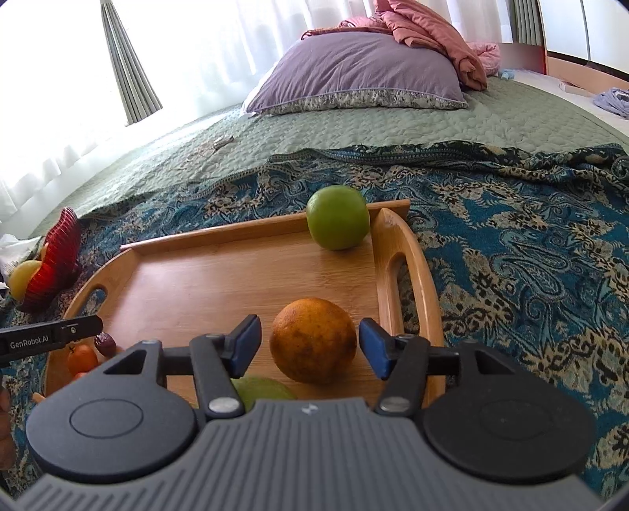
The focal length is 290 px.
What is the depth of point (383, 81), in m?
0.65
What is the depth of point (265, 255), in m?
0.29
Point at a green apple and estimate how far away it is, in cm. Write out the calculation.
Position in the image: (338, 223)
Opposite edges: (332, 185), (343, 249)
Size in pixels = √((343 - 332)² + (249 - 185)²) = 65 px
True size ≈ 5.6 cm
Distance from the camera = focal length · true size / size in pixels = 290 · 5.6 / 65 = 25.0 cm
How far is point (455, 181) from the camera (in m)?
0.33
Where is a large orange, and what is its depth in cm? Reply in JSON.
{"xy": [313, 340], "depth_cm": 15.0}
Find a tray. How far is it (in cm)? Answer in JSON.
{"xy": [220, 283], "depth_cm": 27.0}
